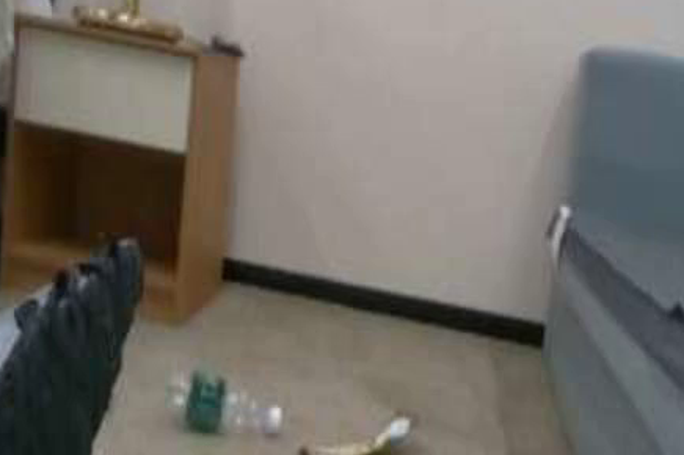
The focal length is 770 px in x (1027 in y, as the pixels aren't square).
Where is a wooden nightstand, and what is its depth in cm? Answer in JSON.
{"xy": [121, 118], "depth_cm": 157.3}
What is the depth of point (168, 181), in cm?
188.3
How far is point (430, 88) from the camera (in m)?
1.939
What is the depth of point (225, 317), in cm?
174.5
